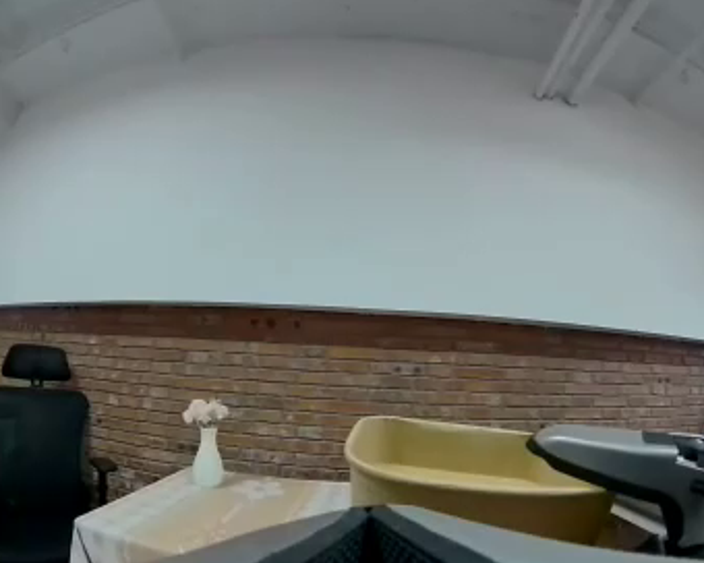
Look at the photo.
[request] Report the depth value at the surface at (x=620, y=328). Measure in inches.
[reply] 47.6in.
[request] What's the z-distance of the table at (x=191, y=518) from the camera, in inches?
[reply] 24.5in.
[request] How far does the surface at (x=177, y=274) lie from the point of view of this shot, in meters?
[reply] 1.342m.
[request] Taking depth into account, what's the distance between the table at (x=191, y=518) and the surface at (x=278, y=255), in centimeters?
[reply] 102.9cm.
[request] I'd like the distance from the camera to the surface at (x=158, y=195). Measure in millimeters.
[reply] 1481mm.
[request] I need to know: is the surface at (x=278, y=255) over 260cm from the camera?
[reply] No.
